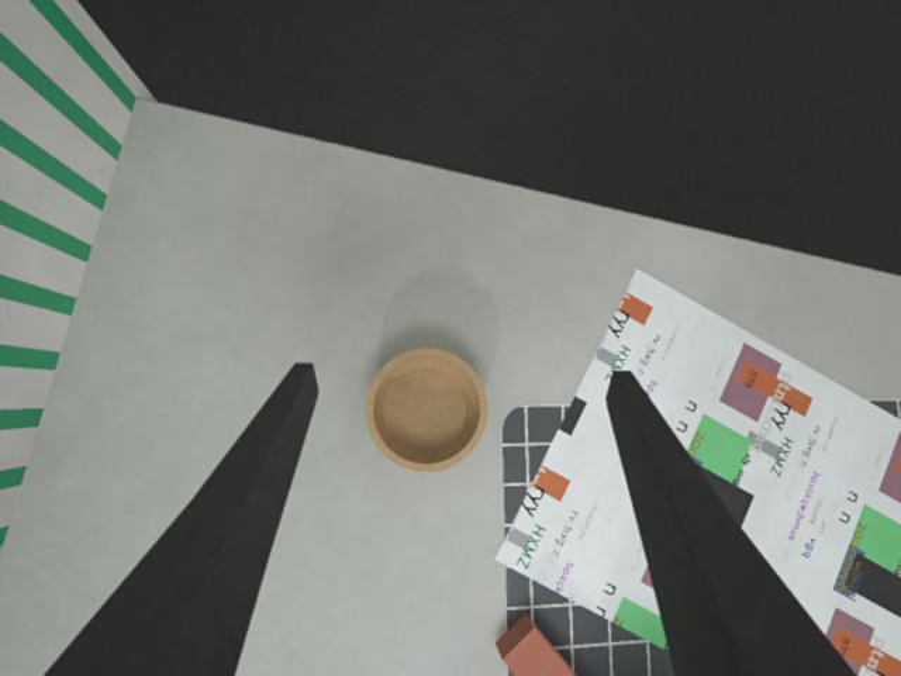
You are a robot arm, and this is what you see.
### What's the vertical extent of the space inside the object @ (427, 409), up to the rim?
1.9 cm

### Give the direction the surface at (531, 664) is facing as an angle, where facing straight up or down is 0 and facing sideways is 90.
0 degrees

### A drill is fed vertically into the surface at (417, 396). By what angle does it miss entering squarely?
0 degrees

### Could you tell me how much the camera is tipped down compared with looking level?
80 degrees

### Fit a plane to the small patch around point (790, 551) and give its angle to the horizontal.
0 degrees

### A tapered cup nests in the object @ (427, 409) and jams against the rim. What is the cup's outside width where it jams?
6.2 cm

